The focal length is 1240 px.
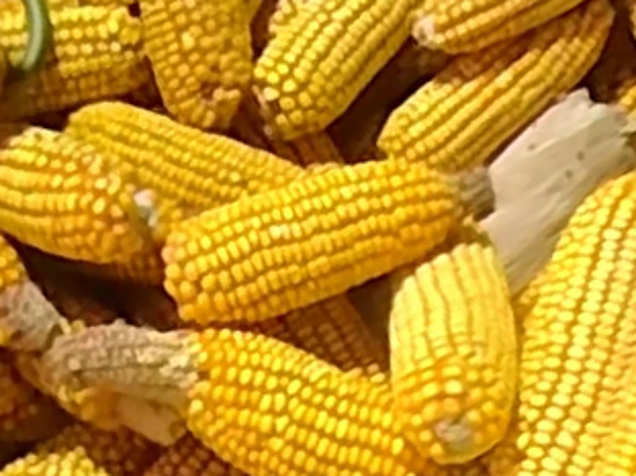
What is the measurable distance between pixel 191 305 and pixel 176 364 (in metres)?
0.023

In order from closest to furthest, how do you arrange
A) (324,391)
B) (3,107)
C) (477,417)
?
(477,417), (324,391), (3,107)

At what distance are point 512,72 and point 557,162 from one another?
0.047 meters

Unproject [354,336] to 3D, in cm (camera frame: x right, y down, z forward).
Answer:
(1.5, 4.1, 51.5)

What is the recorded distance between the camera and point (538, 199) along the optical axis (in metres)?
0.566

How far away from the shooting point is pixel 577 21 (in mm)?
590

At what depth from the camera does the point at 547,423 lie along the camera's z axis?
0.437m

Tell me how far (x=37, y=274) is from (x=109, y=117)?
3.38 inches

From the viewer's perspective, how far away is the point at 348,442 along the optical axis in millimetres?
452

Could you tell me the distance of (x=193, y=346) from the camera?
1.537 feet

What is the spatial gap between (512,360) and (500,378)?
2.8 cm

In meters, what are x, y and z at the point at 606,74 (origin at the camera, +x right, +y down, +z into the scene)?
(0.150, -0.085, 0.638)

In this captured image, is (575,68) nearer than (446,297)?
No

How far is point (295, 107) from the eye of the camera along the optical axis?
55.3 cm

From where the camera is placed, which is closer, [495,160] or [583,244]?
[583,244]

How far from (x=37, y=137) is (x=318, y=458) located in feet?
0.552

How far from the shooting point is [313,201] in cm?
47.6

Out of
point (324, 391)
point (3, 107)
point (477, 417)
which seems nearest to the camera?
point (477, 417)

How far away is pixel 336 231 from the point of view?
472 millimetres

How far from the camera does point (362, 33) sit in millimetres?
564

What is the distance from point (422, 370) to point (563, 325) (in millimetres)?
60

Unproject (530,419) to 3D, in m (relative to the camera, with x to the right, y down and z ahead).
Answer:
(0.076, 0.065, 0.441)
